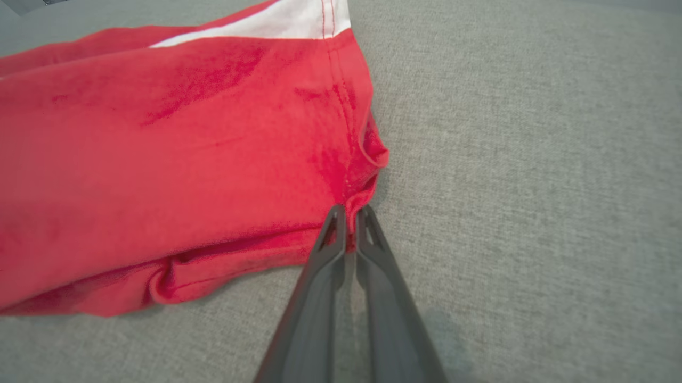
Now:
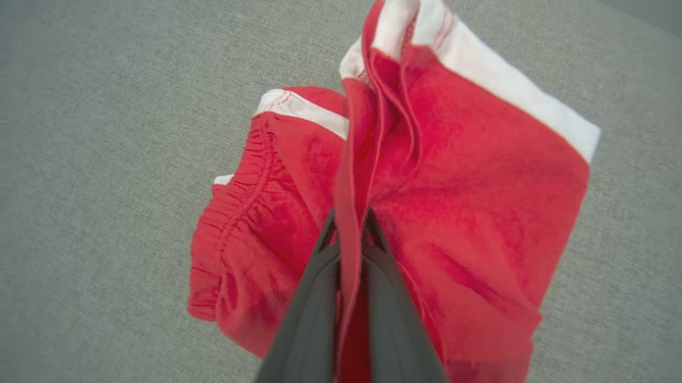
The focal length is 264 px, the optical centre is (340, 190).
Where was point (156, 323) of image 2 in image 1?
out of view
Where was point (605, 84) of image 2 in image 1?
[439, 34]
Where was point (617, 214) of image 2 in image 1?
[473, 151]
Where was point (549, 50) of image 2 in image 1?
[374, 22]
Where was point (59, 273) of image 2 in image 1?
out of view
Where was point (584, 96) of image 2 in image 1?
[414, 48]
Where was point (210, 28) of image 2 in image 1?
hidden
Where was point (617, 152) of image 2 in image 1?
[462, 88]
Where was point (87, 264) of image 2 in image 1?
out of view
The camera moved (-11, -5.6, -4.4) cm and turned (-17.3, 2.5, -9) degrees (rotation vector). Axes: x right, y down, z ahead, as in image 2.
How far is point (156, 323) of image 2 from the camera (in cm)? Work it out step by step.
In image 1: out of view, so can't triangulate
Estimated depth: about 15.8 cm
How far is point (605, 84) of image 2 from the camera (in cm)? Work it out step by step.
In image 1: (439, 34)
Lens distortion: too large to triangulate
Estimated depth: about 17.2 cm
